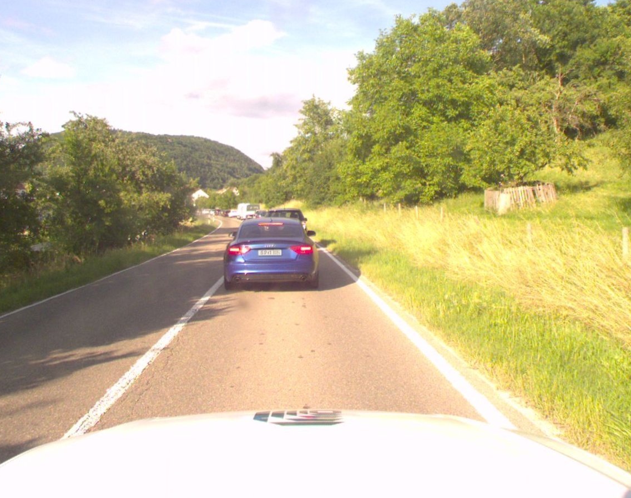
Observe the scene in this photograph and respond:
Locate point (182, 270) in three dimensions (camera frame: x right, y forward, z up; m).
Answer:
(-3.46, 13.81, -0.53)

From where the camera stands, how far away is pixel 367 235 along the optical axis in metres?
22.6

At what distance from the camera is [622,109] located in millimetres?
15105

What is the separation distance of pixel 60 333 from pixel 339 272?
7570 mm

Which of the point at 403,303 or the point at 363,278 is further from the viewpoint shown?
the point at 363,278

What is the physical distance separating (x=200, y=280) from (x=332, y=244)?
1036 centimetres

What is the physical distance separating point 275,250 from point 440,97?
24.2 m

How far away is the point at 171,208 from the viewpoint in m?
32.2

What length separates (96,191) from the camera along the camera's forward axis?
1985 centimetres

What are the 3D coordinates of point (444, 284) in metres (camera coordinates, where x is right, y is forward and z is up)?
(2.23, 9.54, -0.59)

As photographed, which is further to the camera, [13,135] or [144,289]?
[13,135]

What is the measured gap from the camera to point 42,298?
9659 mm

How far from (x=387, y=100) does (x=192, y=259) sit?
60.9 ft

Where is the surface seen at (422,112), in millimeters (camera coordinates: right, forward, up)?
(6141, 30912, 7802)

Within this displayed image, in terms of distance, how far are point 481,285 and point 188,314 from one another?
4.72 m

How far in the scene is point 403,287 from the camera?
965 centimetres

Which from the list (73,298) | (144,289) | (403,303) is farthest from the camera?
(144,289)

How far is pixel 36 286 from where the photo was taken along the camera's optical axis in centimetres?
1031

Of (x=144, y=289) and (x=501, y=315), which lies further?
(x=144, y=289)

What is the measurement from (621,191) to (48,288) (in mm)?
22489

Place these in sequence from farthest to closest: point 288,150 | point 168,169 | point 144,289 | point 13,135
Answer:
point 288,150, point 168,169, point 13,135, point 144,289

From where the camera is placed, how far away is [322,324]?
729 cm

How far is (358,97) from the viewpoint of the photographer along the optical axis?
104 feet
